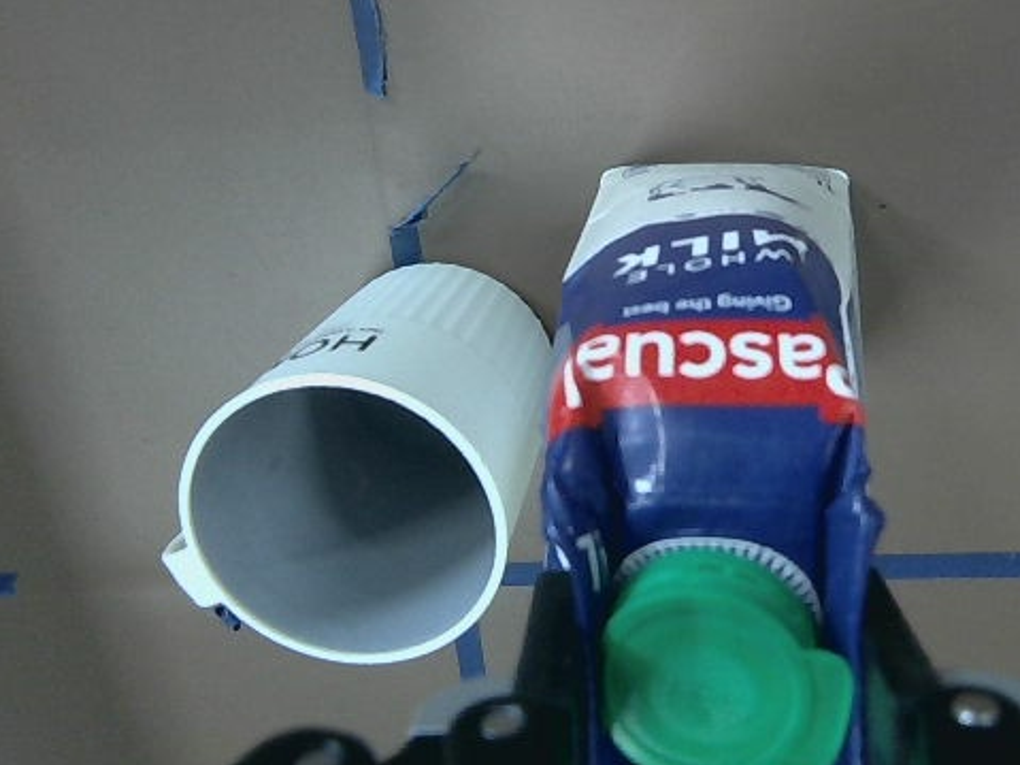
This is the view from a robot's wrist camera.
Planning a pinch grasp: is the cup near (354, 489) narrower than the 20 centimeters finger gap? Yes
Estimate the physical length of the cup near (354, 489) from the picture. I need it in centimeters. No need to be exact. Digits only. 12
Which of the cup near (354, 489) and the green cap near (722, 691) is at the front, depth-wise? green cap
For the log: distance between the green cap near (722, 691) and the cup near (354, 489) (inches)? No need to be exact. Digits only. 8
